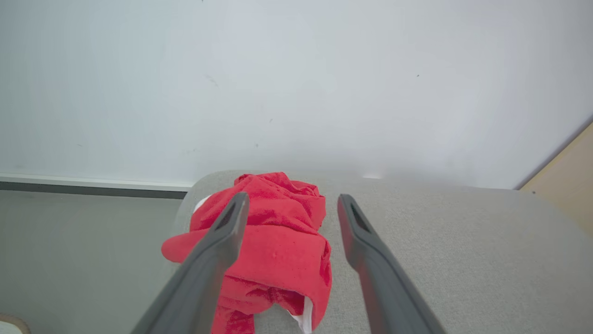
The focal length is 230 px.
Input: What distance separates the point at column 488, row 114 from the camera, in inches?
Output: Around 21.9 in.
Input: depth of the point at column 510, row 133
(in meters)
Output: I'd estimate 0.601 m.
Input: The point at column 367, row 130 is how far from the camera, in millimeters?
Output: Approximately 573 mm.
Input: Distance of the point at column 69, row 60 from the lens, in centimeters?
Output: 47.7 cm.
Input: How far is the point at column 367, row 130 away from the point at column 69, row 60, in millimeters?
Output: Just about 710 mm.
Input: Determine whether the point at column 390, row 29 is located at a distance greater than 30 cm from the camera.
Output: yep
